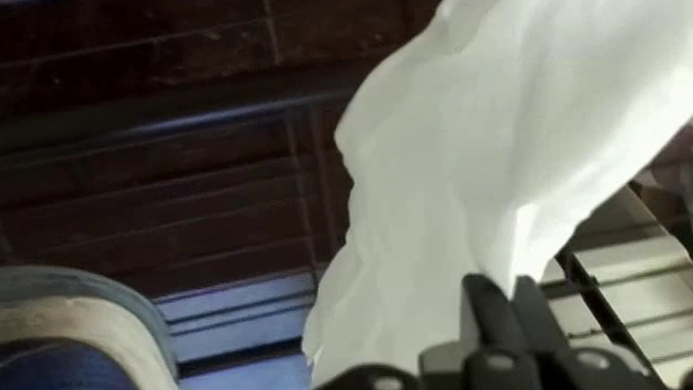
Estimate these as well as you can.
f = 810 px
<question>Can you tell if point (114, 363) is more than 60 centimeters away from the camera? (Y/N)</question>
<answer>N</answer>
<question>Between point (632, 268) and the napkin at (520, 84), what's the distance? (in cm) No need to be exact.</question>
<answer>~114 centimeters</answer>
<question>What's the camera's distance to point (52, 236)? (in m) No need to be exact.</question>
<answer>Depth: 0.66 meters.</answer>
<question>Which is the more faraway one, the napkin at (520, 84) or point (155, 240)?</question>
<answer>Point (155, 240) lies farther out.</answer>
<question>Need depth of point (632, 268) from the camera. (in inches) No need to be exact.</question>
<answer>It's about 48 inches away.</answer>
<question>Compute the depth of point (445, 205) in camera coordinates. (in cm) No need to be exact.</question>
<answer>Close to 17 centimeters.</answer>
